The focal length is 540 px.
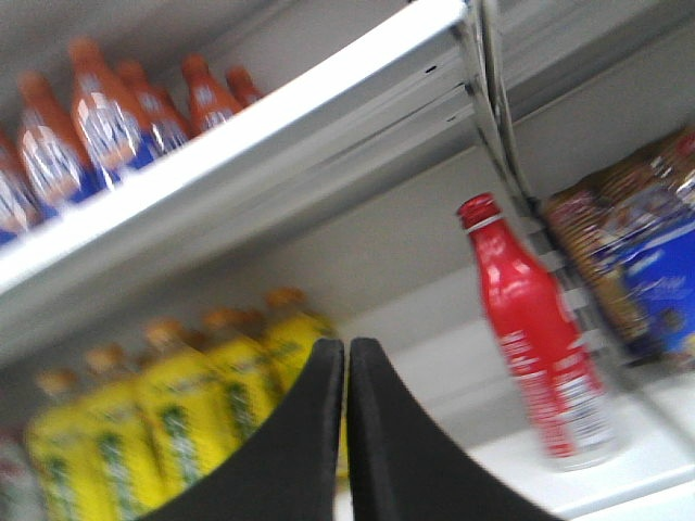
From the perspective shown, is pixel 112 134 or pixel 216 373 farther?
pixel 216 373

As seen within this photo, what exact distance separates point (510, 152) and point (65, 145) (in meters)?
0.42

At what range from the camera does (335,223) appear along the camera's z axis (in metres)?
0.72

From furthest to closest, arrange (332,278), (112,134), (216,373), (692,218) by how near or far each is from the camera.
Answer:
(332,278)
(216,373)
(112,134)
(692,218)

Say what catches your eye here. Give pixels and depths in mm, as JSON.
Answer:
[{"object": "coke bottle", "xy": [531, 325], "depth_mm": 361}]

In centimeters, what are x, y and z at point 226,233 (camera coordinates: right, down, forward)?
(-12.8, -0.9, 56.9)

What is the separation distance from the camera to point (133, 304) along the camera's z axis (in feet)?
2.57

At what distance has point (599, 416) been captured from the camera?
0.35 metres

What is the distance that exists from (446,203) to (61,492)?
0.51m

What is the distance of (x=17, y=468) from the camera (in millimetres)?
630

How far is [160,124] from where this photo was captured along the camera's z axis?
0.47m

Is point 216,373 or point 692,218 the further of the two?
point 216,373

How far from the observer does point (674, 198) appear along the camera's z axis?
1.657ft

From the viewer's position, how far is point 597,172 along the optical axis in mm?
566

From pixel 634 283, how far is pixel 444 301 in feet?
0.90

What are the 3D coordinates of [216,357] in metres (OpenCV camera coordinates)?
(-0.133, 0.117, 0.547)

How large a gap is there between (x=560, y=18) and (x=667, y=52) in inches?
11.21

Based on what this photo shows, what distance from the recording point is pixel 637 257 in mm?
390
